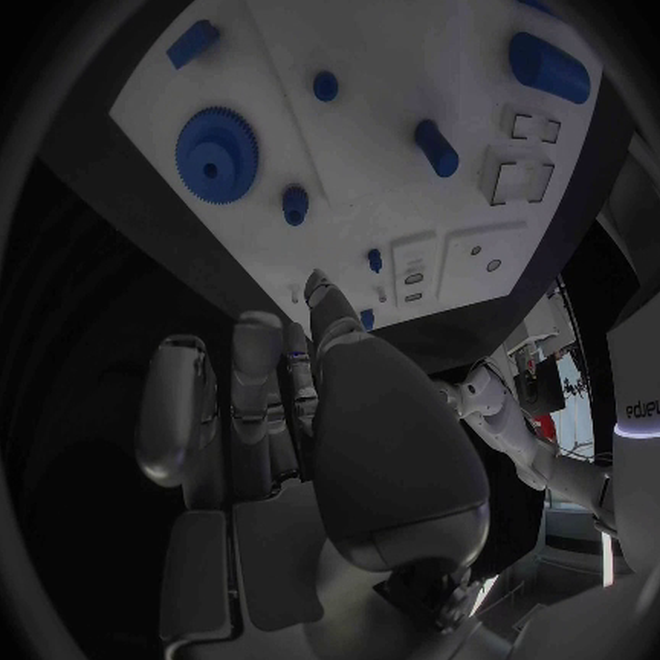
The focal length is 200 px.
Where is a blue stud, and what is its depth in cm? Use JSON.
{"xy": [295, 200], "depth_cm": 14.2}
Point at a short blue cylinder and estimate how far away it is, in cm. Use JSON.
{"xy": [430, 139], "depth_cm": 9.4}
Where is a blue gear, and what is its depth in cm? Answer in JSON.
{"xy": [216, 152], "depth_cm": 9.3}
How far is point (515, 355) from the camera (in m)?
1.328
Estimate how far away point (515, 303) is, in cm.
33.0
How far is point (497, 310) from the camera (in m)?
0.354
